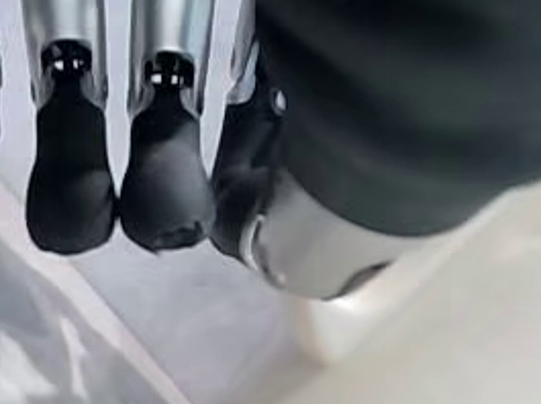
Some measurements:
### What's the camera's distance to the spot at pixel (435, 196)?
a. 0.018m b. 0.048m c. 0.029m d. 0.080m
d. 0.080m

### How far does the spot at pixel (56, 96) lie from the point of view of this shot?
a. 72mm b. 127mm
b. 127mm

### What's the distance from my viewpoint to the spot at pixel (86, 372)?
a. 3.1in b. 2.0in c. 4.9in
c. 4.9in

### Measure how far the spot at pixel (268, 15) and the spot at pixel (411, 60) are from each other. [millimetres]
16mm

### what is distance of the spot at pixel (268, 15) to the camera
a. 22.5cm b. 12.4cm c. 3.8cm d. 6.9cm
d. 6.9cm

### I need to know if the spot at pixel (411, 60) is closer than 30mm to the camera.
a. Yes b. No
b. No

